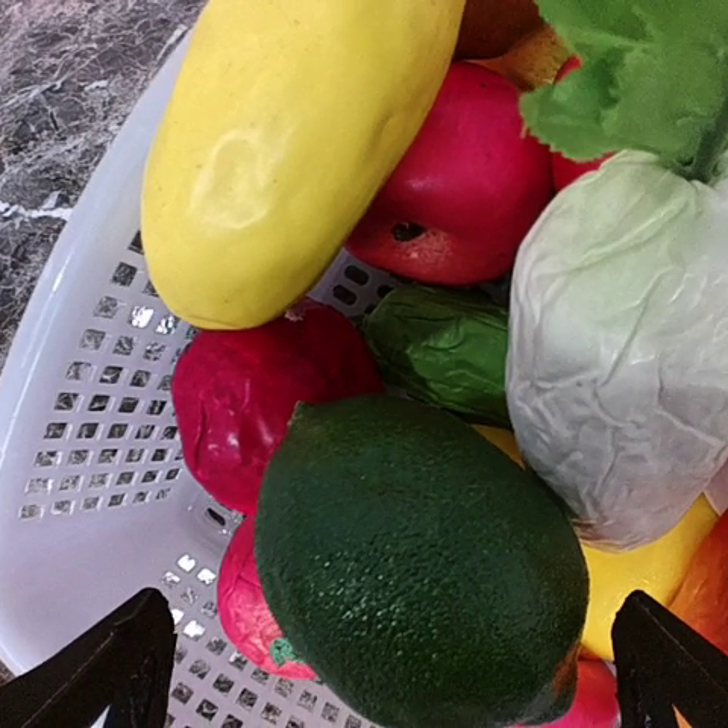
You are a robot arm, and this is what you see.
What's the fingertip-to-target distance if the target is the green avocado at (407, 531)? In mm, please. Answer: Close to 26 millimeters.
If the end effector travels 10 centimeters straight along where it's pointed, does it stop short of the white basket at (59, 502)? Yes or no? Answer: No.
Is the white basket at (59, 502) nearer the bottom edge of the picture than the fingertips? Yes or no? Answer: No.
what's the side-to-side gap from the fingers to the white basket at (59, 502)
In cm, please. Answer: 11.2 centimeters left or so.
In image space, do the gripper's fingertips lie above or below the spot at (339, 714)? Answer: In the image, the gripper's fingertips are above the spot at (339, 714).
